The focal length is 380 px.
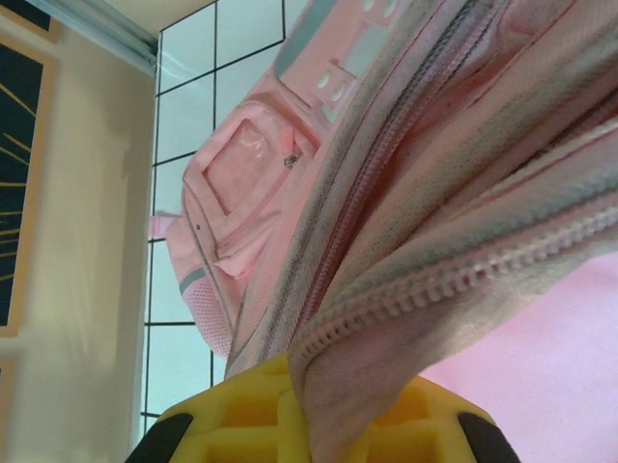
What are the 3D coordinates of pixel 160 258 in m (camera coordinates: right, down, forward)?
(-0.176, 0.029, 0.457)

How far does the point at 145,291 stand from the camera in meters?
0.463

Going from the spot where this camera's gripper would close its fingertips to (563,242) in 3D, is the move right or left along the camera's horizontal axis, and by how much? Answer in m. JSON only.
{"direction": "right", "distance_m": 0.036}

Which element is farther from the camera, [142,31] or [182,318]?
[142,31]

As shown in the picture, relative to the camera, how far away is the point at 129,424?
1.464 ft

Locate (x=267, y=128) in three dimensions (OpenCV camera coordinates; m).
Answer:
(-0.034, -0.091, 0.330)

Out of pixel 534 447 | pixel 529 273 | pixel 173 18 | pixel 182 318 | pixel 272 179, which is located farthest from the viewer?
pixel 173 18

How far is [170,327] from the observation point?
0.431 m

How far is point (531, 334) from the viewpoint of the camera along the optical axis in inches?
8.24

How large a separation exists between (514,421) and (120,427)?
451 millimetres

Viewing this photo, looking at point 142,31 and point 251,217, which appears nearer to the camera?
point 251,217

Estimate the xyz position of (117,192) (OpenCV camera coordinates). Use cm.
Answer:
(-25.5, -5.6, 51.0)

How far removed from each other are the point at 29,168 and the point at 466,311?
50.6cm

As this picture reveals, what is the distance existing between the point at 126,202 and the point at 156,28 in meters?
0.252

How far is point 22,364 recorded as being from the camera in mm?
402

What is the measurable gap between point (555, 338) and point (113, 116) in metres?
0.553

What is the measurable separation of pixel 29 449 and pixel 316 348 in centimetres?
49.1

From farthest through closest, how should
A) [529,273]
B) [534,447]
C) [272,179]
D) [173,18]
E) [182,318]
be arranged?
[173,18], [182,318], [272,179], [534,447], [529,273]

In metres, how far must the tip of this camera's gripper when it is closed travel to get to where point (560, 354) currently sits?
0.176

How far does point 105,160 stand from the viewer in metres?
0.501

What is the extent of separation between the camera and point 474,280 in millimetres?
58

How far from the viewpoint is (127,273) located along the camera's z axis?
20.13 inches

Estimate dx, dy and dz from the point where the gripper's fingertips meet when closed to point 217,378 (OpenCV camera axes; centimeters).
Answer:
(-9.3, 11.4, 29.5)

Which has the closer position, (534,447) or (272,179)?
(534,447)

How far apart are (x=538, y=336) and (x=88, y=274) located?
0.475 meters

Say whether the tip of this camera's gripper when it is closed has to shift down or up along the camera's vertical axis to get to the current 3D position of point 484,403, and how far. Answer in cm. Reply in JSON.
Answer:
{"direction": "down", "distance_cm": 6.3}

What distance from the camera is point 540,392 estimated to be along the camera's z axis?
0.673ft
